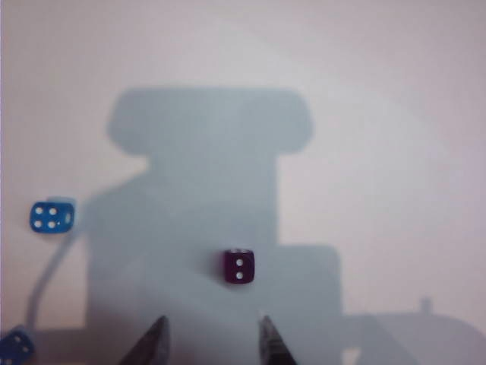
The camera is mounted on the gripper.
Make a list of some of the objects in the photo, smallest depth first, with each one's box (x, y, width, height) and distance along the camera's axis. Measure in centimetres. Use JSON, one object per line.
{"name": "blue die", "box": [0, 327, 35, 38], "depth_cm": 12.7}
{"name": "blue die", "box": [30, 202, 44, 31], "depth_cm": 12.7}
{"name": "dark purple die", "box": [224, 249, 30, 35], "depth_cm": 13.2}

